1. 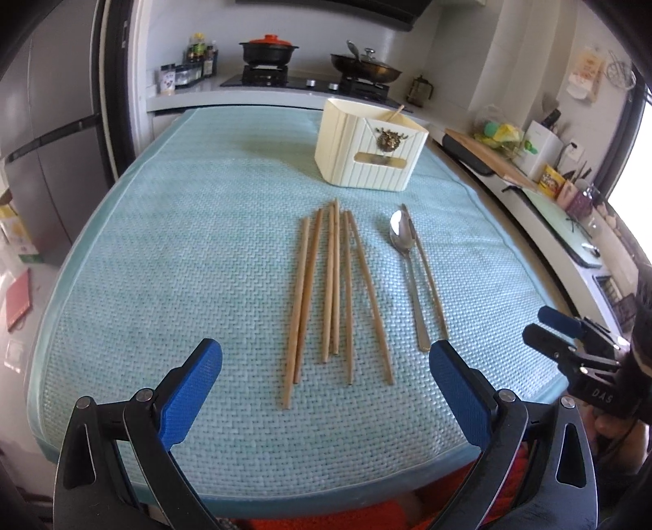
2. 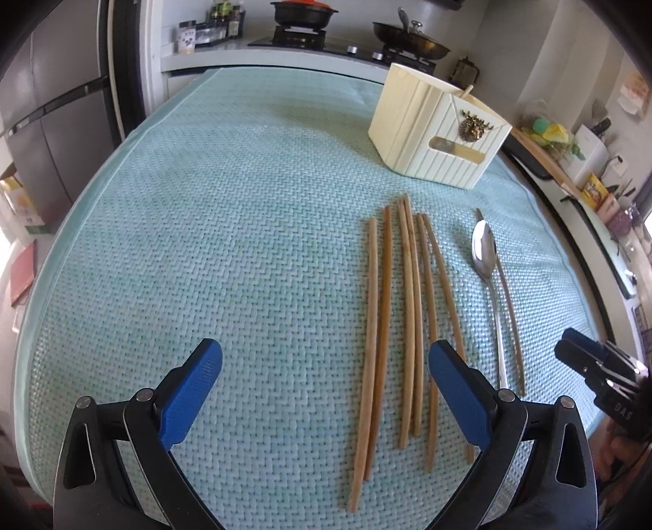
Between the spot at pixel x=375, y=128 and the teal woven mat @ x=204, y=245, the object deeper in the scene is the spot at pixel x=375, y=128.
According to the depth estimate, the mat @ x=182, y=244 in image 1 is 25 centimetres from the camera.
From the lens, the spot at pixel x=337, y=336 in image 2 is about 16 centimetres away.
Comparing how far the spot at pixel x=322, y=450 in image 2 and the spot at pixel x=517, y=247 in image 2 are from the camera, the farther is the spot at pixel x=517, y=247 in image 2.
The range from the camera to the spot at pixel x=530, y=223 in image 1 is 43 centimetres.
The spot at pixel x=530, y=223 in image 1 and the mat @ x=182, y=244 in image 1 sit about 67 centimetres from each other.
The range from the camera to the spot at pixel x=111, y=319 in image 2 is 13 centimetres.
